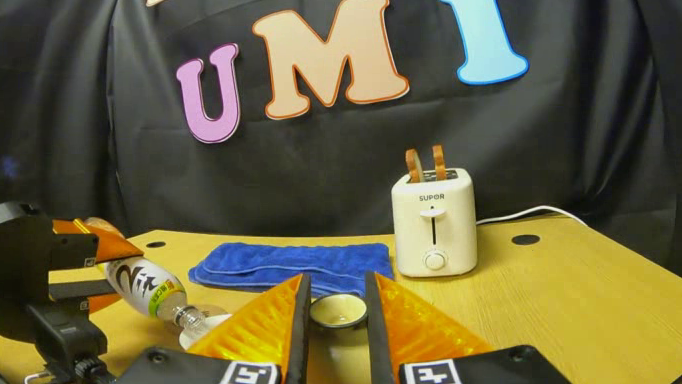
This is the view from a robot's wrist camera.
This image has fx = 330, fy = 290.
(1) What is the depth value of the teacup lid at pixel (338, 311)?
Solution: 13.1 cm
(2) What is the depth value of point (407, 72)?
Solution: 71.3 cm
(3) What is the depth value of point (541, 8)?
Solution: 54.0 cm
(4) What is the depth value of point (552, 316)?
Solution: 30.1 cm
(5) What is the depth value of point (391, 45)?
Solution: 71.4 cm
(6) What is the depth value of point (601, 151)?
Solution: 54.3 cm
